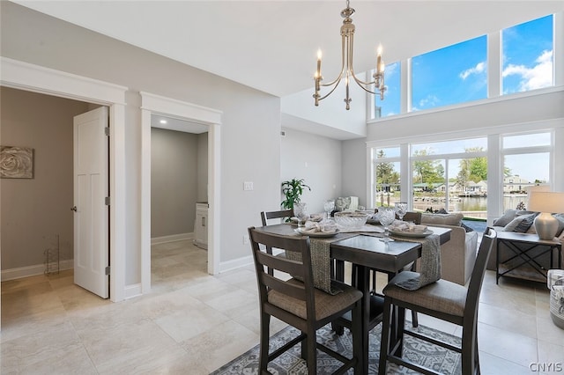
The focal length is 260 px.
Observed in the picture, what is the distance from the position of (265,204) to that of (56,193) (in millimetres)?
3025

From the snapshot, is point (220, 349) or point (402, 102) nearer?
point (220, 349)

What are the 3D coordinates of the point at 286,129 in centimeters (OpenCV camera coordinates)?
(12, -140, 630)

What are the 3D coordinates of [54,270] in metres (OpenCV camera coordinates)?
(-3.17, 1.16, 3.62)

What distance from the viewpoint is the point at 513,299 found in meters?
2.73

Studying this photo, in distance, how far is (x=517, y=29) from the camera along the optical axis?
553 cm

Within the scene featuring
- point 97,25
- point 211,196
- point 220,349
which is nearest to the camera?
point 220,349

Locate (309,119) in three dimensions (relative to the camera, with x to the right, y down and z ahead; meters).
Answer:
(0.59, -1.45, 5.52)

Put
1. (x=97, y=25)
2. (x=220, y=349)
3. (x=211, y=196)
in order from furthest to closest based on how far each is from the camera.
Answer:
(x=211, y=196) > (x=97, y=25) > (x=220, y=349)

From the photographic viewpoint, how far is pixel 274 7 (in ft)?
7.27

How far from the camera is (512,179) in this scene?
18.2 feet

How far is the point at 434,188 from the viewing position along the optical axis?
6684 millimetres

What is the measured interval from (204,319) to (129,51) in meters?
2.86

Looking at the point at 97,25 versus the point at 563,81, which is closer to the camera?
the point at 97,25

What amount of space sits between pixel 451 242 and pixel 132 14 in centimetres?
406

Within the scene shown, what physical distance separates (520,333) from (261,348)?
2.13 metres

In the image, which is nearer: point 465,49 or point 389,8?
point 389,8

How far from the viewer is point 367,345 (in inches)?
64.2

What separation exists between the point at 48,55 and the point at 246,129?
7.37 feet

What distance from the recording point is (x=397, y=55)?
3.01 meters

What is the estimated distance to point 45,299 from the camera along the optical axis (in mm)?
2746

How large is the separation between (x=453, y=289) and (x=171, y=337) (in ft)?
6.81

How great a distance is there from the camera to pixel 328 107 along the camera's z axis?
239 inches
